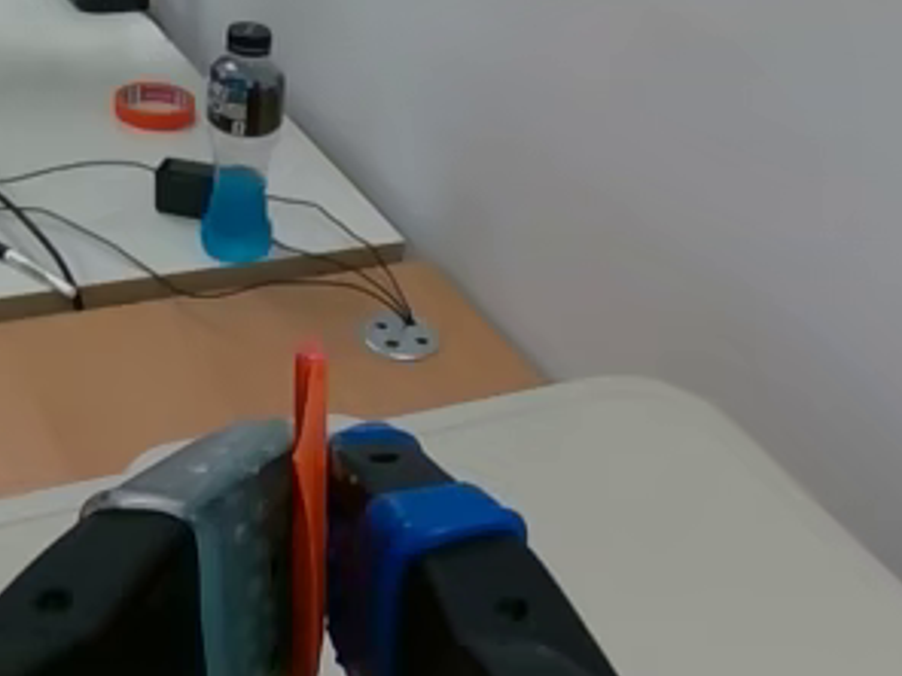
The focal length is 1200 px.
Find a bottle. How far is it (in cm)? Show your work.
Pixel: (248, 86)
Endpoints: (239, 260), (250, 23)
Size in pixels = √((250 - 239)² + (260 - 23)²) = 237 px
Actual size ≈ 22.5 cm
Depth = focal length · actual size / size in pixels = 1200 · 22.5 / 237 = 113.9 cm
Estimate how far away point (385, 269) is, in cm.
121.0
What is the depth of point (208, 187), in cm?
117.5
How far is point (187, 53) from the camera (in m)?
1.640
